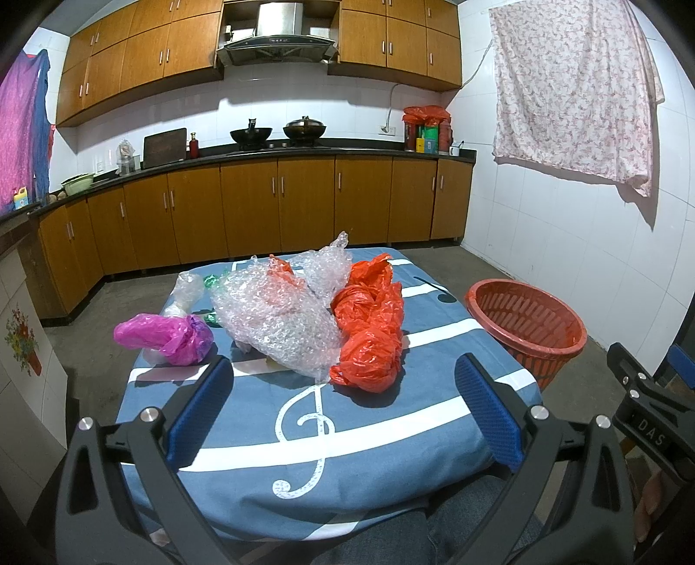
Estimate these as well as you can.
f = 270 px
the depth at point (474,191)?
approx. 192.0 cm

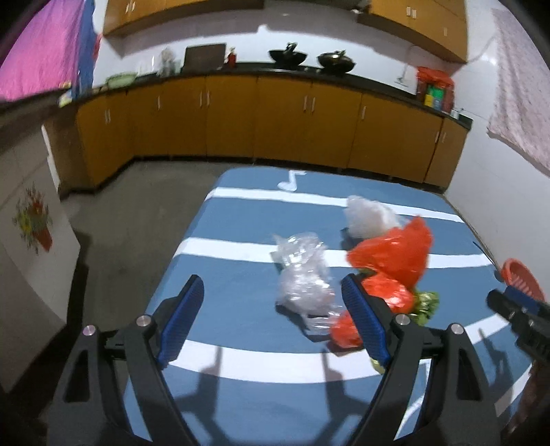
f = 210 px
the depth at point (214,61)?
approx. 144.1 cm

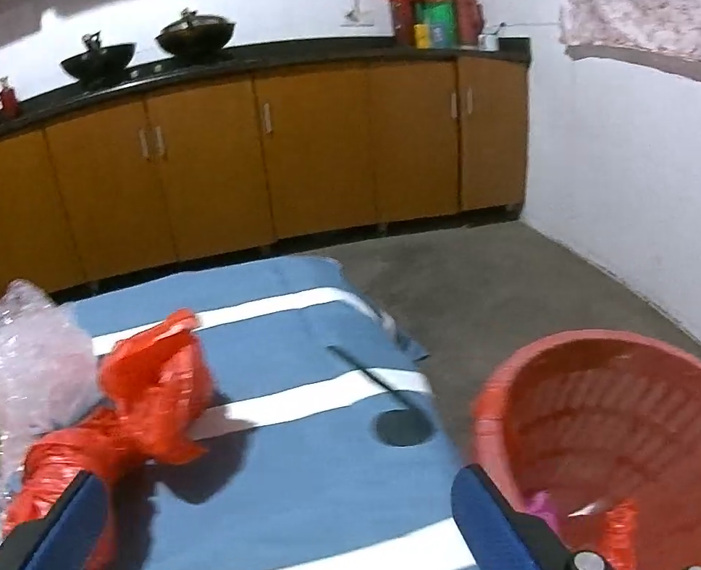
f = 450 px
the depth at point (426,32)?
approx. 174.2 cm

